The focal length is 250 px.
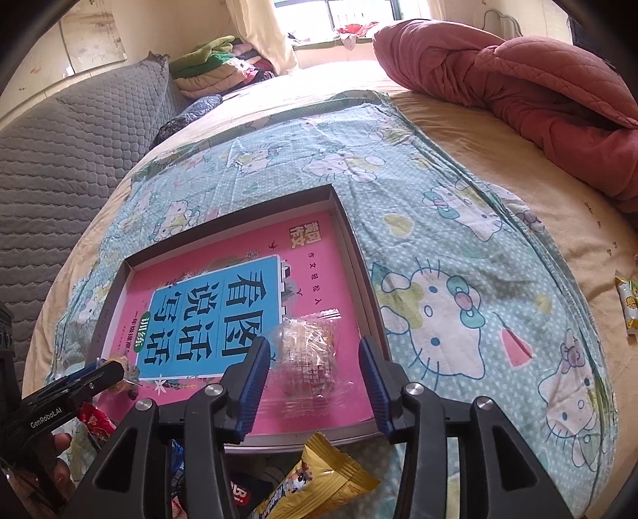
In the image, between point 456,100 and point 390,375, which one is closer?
point 390,375

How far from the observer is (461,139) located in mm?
317

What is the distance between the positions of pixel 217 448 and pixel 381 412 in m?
0.055

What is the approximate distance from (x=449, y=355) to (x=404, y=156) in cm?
28.8

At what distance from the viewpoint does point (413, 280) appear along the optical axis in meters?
0.190

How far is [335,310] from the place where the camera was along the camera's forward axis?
184mm

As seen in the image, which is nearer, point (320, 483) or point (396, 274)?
point (320, 483)

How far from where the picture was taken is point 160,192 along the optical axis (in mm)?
434

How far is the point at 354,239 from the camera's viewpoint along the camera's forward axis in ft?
0.603

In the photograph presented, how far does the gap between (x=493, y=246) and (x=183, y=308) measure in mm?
314

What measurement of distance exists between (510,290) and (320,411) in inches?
7.17

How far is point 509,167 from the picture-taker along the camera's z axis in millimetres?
259

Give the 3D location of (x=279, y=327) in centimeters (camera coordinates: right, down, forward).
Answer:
(-2.3, 3.0, 14.9)

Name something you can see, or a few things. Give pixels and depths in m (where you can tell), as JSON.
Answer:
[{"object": "grey quilted cushion", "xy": [60, 160]}, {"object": "shallow dark-rimmed box", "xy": [348, 250], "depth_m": 0.197}, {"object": "red quilt", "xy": [538, 72]}]

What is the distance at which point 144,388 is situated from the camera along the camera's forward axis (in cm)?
17.5

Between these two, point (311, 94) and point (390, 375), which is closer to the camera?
point (390, 375)

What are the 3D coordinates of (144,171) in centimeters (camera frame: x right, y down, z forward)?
(-48.3, -30.7, 51.7)

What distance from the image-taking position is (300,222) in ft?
0.846
